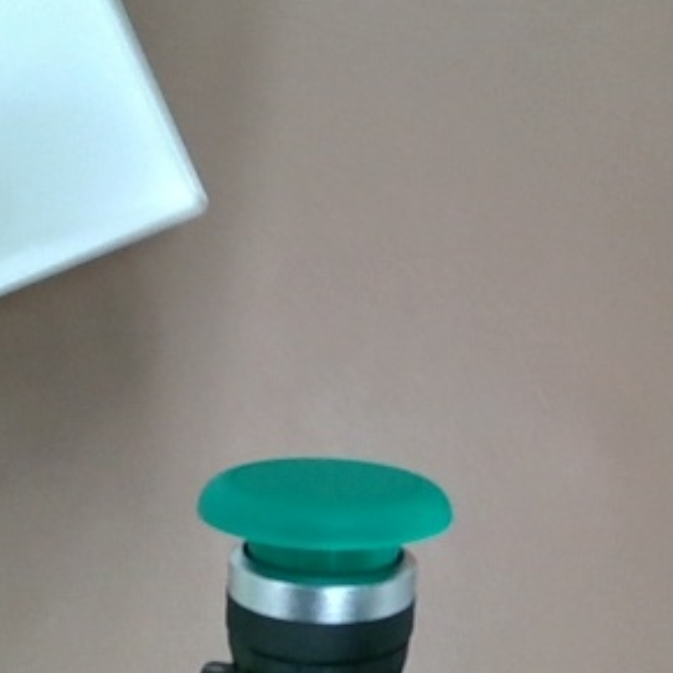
**Camera distance of the green cap near (x=323, y=504)? Roughly is fine.**
5 inches

